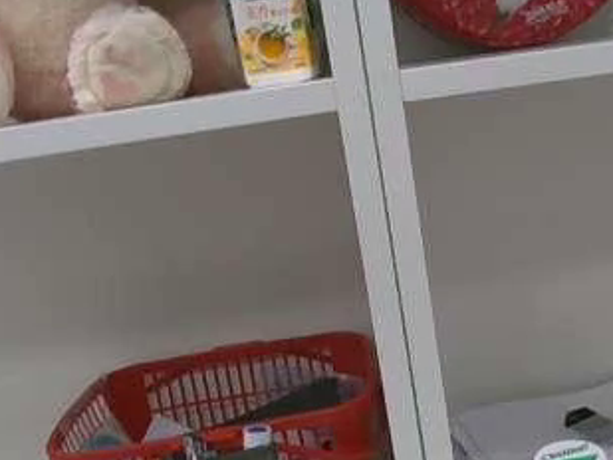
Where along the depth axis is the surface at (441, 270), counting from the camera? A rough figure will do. From the viewpoint of this photo, the surface at (441, 270) is 72 cm away.
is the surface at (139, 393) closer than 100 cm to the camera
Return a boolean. true
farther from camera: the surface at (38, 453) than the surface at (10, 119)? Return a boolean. true
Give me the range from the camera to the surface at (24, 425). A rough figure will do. Seen from the camera, the surface at (24, 425) lies at a depth of 76 cm.
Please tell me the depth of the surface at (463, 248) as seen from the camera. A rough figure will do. The image puts the surface at (463, 248) at a depth of 71 cm.
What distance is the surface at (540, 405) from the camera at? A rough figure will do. Along the camera's viewing axis, the surface at (540, 405) is 69 cm out.
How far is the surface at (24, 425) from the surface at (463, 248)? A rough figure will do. The distance of the surface at (24, 425) from the surface at (463, 248) is about 44 cm.
